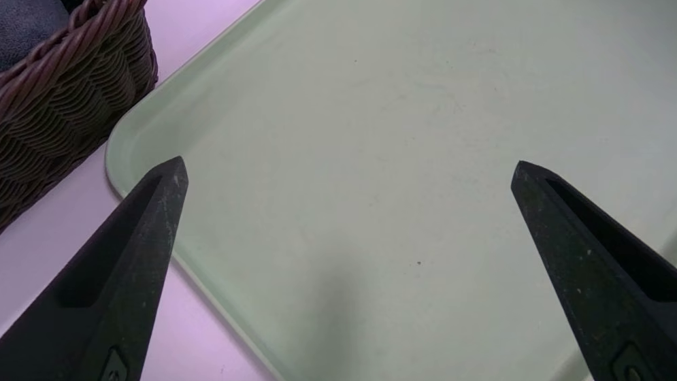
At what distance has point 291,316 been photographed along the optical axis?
8.80 inches

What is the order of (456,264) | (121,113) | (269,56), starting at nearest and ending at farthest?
(456,264), (121,113), (269,56)

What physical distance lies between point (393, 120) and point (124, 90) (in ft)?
0.502

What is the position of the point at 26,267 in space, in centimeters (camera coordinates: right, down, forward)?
(-18.2, 4.5, 24.4)

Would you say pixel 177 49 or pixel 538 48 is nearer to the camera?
pixel 538 48

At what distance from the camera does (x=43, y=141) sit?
217mm

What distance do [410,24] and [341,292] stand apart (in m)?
0.171

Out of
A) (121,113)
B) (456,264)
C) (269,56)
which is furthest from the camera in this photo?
(269,56)

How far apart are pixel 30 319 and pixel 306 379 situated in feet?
0.544

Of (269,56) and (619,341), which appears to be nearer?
(619,341)

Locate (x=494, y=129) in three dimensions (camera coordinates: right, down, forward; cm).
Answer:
(8.7, -3.4, 25.1)

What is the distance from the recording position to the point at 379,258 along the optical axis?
231mm

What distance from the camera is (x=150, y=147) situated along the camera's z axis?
0.261 m

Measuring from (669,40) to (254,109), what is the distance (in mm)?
245

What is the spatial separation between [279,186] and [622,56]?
211 mm

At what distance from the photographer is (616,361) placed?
0.084 metres

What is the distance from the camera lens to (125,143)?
0.259 m

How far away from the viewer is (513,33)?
10.65 inches

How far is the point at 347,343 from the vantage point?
218 millimetres

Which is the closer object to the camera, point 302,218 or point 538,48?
point 302,218

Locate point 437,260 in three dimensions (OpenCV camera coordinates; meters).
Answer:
(0.050, 0.036, 0.228)

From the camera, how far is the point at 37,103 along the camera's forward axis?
7.30 inches

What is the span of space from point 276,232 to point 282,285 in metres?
0.029
